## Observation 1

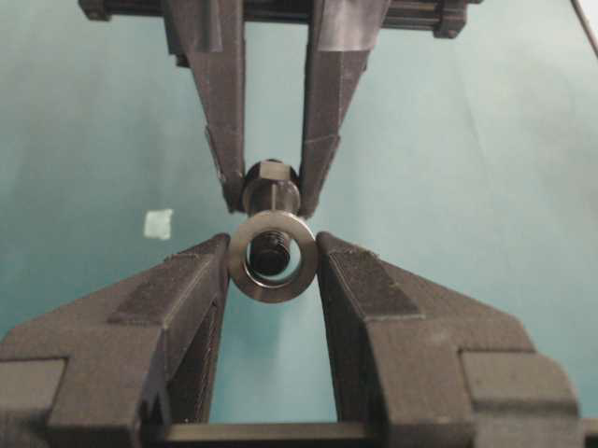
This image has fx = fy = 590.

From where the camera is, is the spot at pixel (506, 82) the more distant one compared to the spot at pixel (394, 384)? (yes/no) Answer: yes
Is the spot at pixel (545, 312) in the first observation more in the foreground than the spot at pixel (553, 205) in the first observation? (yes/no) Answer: yes
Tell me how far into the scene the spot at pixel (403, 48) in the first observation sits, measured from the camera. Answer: 40.3 cm from the camera.
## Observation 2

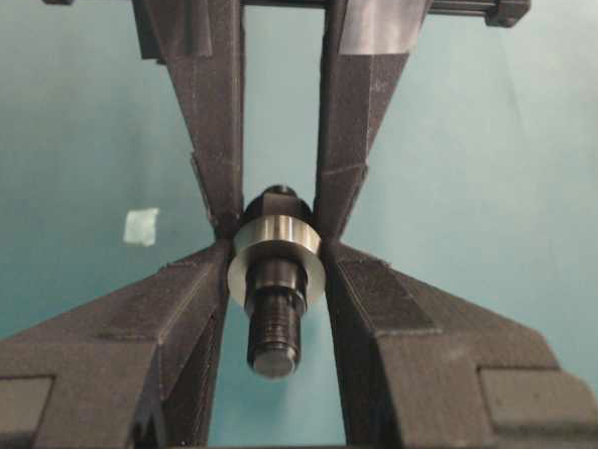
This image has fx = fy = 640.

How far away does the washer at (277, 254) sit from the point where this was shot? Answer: That's 14.8 cm.
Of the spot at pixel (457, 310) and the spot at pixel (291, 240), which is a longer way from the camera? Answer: My answer is the spot at pixel (291, 240).
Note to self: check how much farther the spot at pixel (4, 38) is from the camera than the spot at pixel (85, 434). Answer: My estimate is 23.0 cm.
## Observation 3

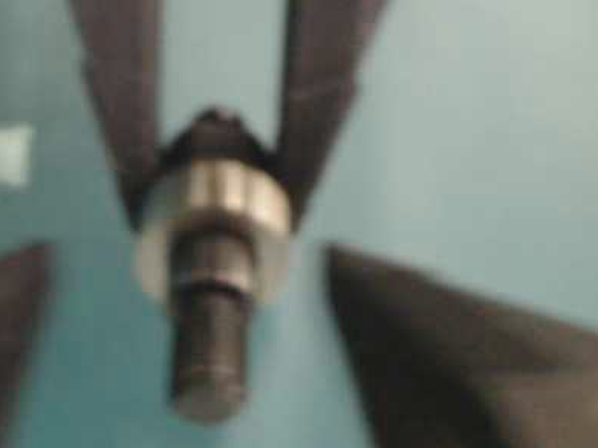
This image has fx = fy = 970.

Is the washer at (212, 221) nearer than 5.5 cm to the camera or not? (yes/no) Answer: no
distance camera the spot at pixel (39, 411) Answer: Somewhere near 22.3 cm.
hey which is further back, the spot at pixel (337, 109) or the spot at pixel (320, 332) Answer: The spot at pixel (320, 332) is deeper.
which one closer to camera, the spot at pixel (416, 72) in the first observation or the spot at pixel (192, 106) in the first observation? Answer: Should be the spot at pixel (192, 106) in the first observation.
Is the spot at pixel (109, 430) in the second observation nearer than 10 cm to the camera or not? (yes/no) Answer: yes
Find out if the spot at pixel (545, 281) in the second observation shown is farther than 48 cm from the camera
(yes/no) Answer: no
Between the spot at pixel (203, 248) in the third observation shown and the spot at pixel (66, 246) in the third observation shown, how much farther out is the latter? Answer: Close to 13.0 cm.
